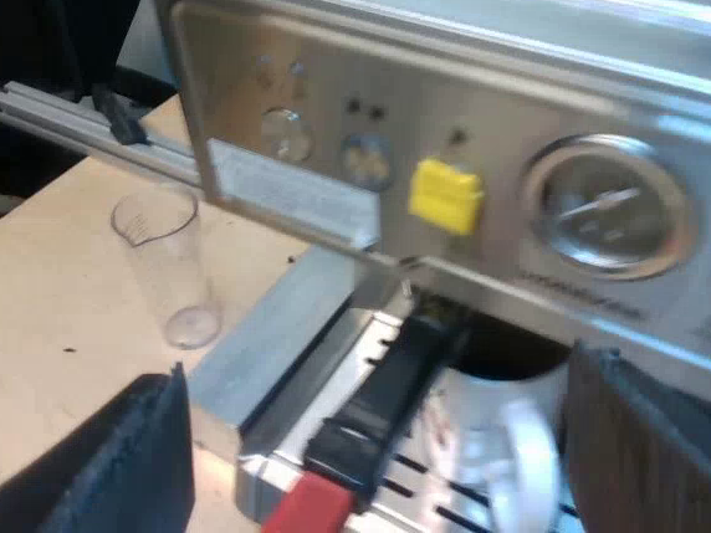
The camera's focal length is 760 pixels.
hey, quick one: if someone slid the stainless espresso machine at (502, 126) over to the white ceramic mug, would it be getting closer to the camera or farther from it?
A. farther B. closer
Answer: A.
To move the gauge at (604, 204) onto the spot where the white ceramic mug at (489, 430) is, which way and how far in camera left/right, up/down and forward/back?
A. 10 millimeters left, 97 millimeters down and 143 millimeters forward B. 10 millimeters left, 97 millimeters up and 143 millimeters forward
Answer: A.
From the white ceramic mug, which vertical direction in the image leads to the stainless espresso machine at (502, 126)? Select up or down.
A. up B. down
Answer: A.
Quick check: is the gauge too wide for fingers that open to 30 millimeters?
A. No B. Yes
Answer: B.
